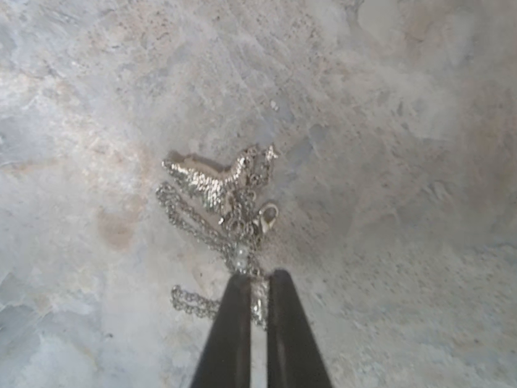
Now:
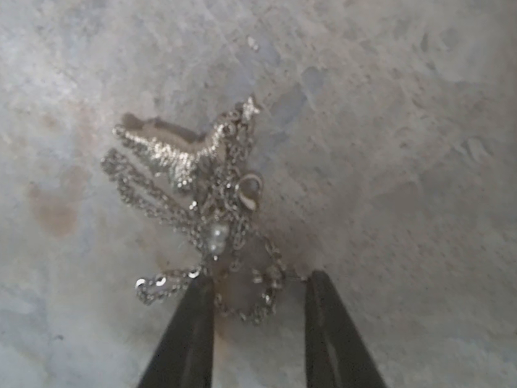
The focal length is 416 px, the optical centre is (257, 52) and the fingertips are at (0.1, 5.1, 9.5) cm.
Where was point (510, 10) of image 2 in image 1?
[462, 88]
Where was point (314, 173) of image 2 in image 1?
[317, 205]
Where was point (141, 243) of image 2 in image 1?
[181, 258]
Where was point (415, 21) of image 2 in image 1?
[393, 93]
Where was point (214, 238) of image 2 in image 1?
[239, 256]
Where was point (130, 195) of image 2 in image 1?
[175, 218]
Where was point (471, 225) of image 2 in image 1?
[437, 250]
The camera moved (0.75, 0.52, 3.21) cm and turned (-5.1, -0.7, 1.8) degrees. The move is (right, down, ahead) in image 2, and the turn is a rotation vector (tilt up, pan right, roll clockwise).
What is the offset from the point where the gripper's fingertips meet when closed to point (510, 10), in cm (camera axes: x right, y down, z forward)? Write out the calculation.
Match in image 1: (462, 88)
Lens distortion: small
With the camera's turn undone = (462, 88) rotated by (5.1, 0.7, -1.8) degrees = (468, 44)
Disparity in x = 468 - 510 = -42 px
Pixels from centre = 468 - 257 = 211 px
Depth = (focal length * move right - pixels from centre * move ahead) / disparity = (416 * 0.75 - 211 * 3.21) / (-42) = (312 - 677.31) / (-42) = -365.31 / (-42) = 8.7 cm
Right of the camera = (x - centre x) * depth / focal length = (510 - 257) * 8.7 / 416 = 5.3 cm
Down from the camera = (y - centre y) * depth / focal length = (10 - 52) * 8.7 / 416 = -0.9 cm
From the fingertips = (right, down, depth) - fingertips = (5.3, -0.9, 8.7) - (0.1, 5.1, 9.5) = (5.2, -6.0, -0.8) cm
Between the fingers? no
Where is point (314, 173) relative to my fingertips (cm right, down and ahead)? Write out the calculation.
Match in image 1: (317, 205)
Lens distortion: small
With the camera's turn undone = (317, 205) rotated by (5.1, 0.7, -1.8) degrees = (325, 162)
Disparity in x = 325 - 314 = 11 px
Pixels from centre = 325 - 257 = 68 px
Depth = (focal length * move right - pixels from centre * move ahead) / disparity = (416 * 0.75 - 68 * 3.21) / 11 = (312 - 218.28) / 11 = 93.72 / 11 = 8.5 cm
Right of the camera: about 1.2 cm
Down from the camera: about 2.3 cm
From the fingertips = (right, down, depth) - fingertips = (1.2, 2.3, 8.5) - (0.1, 5.1, 9.5) = (1.1, -2.8, -1.0) cm
Between the fingers? no
